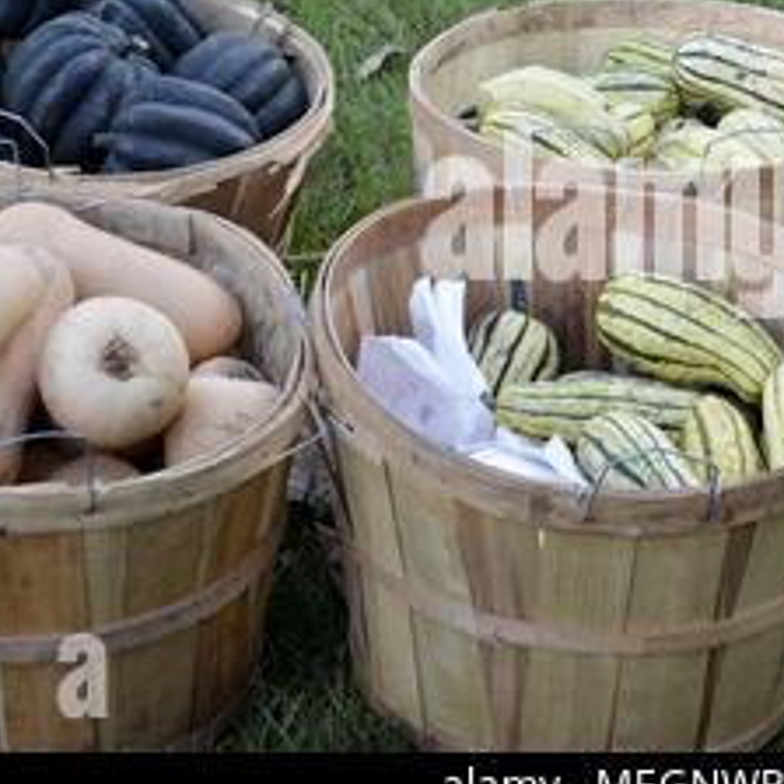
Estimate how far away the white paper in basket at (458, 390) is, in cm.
317.0
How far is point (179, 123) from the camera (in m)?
3.637
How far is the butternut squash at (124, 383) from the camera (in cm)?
300.2
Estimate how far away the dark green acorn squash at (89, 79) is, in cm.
373.6
